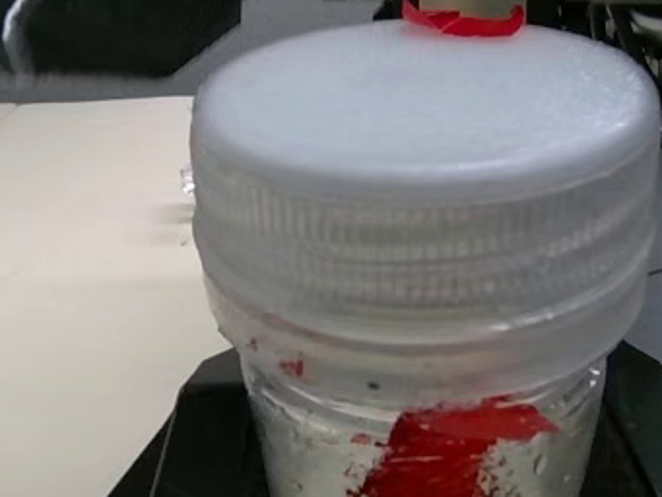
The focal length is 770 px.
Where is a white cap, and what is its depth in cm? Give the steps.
Position in the image: (418, 127)
Endpoints: (196, 168), (651, 200)
Span in the image = sqrt((651 - 196)**2 + (200 - 168)**2) = 456 px
True span ~ 3.5 cm
Distance = focal length * true span / span in the image = 770 * 3.5 / 456 = 5.9 cm
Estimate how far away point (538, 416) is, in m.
0.060
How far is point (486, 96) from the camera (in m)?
0.060
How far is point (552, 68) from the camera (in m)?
0.064
